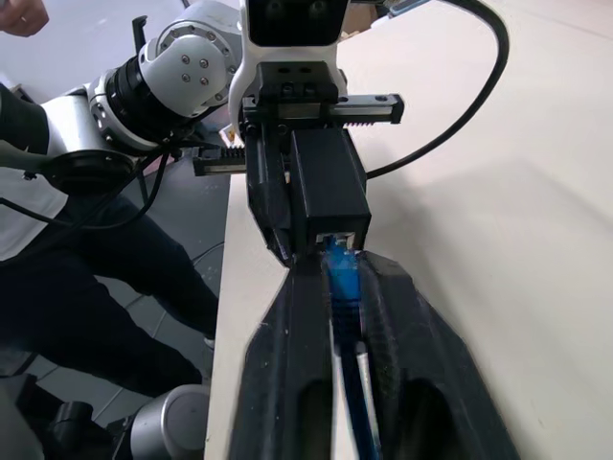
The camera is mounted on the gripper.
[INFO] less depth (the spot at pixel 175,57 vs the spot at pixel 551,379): the spot at pixel 551,379
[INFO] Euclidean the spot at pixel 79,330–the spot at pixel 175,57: 62.7cm
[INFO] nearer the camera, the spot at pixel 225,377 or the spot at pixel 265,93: the spot at pixel 265,93
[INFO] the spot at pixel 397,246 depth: 25.7cm
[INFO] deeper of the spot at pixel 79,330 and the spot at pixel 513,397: the spot at pixel 79,330
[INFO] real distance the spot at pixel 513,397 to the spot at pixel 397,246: 11.3cm
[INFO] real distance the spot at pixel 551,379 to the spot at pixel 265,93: 17.8cm
